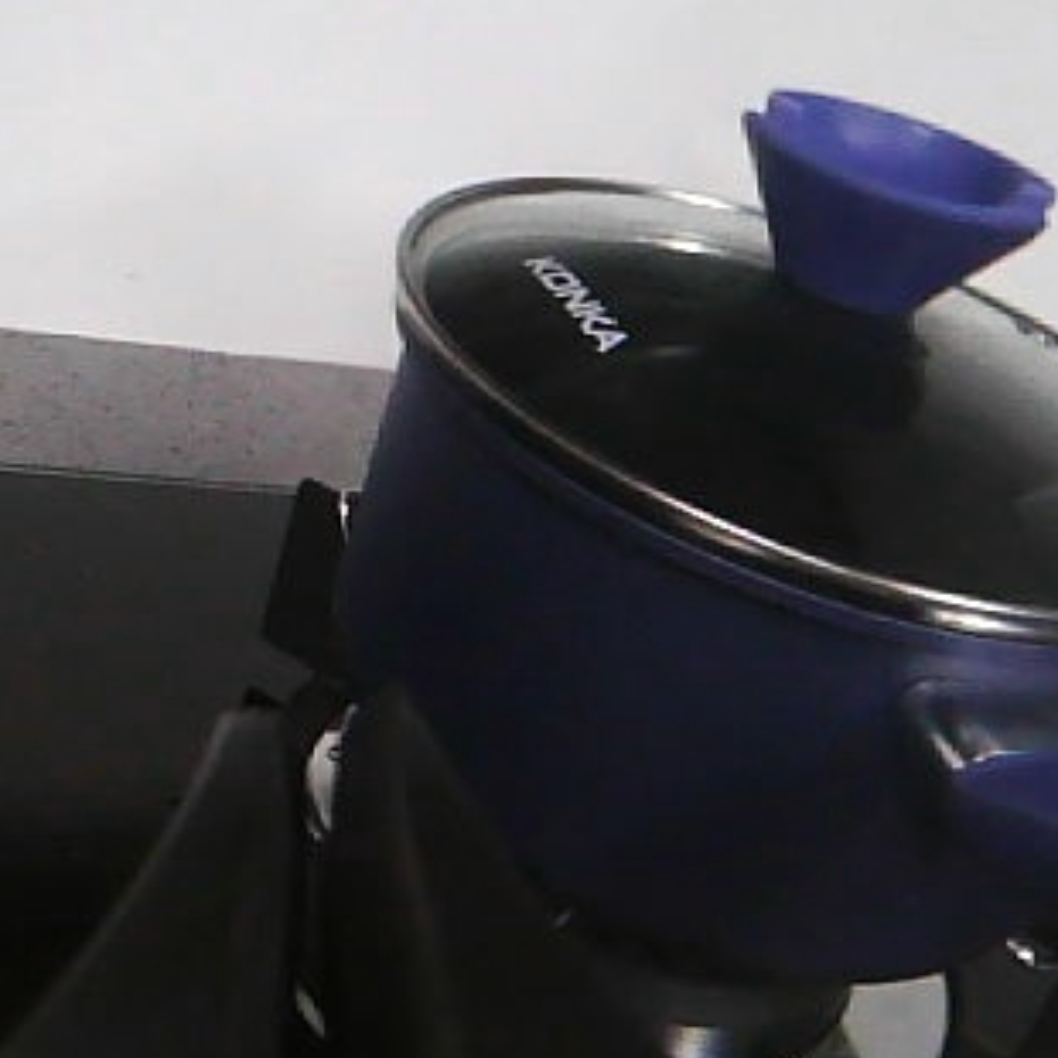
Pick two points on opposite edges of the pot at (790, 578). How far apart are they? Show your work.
Physical span ≈ 14.9 cm
Opposite edges: (841, 978), (1027, 170)
Span in pixels = √((1027 - 841)² + (978 - 170)²) = 829 px
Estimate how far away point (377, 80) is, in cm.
57.4
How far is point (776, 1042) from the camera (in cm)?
32.8
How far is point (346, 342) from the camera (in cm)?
62.4
